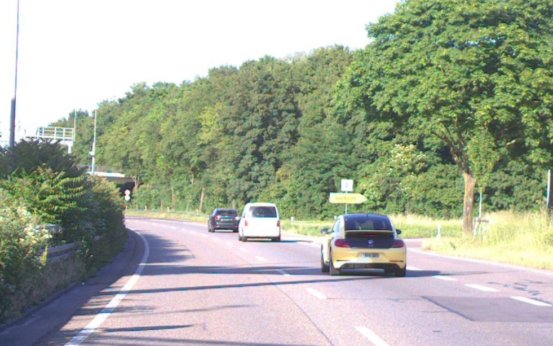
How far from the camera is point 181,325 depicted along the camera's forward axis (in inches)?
954

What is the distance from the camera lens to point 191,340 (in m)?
21.7

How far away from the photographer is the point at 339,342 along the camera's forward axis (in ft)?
70.4

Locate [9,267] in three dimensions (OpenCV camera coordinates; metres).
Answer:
(-3.01, 1.06, 21.78)

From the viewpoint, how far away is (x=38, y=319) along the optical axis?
986 inches

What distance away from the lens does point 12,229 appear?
25.8 m

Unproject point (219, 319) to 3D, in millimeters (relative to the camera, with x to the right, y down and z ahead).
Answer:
(-763, 1938, 25794)

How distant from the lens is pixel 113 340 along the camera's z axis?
2159cm

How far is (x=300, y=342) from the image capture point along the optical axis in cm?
2138

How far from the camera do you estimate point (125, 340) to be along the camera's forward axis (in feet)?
70.9

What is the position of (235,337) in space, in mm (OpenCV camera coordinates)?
(-464, 1877, 22149)

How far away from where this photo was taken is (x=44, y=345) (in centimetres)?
2055
